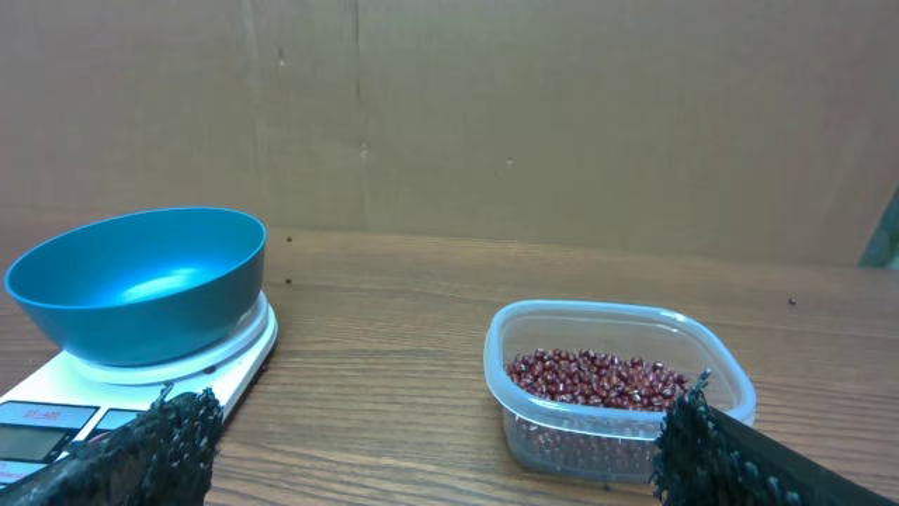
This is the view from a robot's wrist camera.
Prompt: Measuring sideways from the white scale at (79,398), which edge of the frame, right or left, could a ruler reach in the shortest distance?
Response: Left.

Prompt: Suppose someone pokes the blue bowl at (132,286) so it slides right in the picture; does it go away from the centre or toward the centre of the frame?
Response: Toward the centre.

